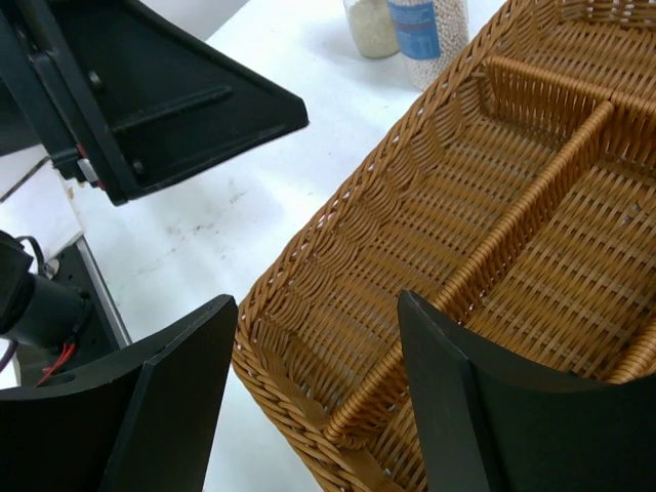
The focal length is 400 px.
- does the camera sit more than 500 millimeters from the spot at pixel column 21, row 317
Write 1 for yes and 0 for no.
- 0
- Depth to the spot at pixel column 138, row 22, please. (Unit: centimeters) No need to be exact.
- Approx. 14 centimeters
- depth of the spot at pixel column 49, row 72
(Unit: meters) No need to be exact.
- Approx. 0.12 meters
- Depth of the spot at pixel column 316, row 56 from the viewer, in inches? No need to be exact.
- Approx. 18 inches
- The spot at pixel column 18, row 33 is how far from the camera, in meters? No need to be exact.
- Approx. 0.14 meters
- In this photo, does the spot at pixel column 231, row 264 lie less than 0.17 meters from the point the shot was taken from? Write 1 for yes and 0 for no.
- 0
